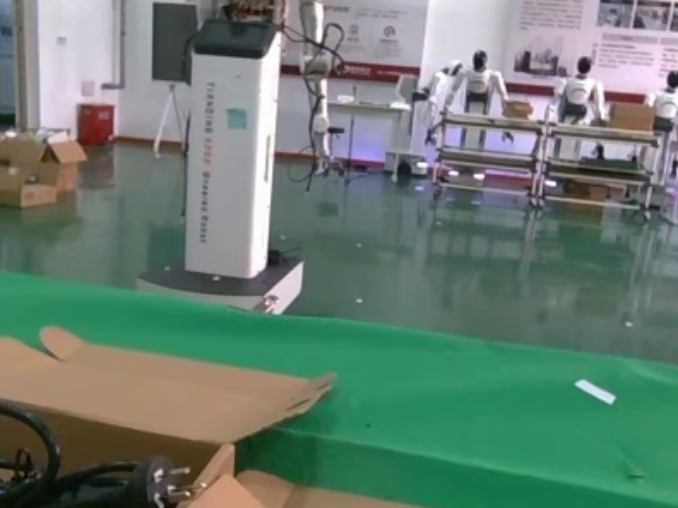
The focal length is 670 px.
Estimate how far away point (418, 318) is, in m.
3.179
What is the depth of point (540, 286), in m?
3.796
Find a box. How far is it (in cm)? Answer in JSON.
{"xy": [629, 117], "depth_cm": 575.1}
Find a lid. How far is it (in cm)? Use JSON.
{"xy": [160, 394], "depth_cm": 57.6}
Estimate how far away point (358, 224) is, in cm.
480.8
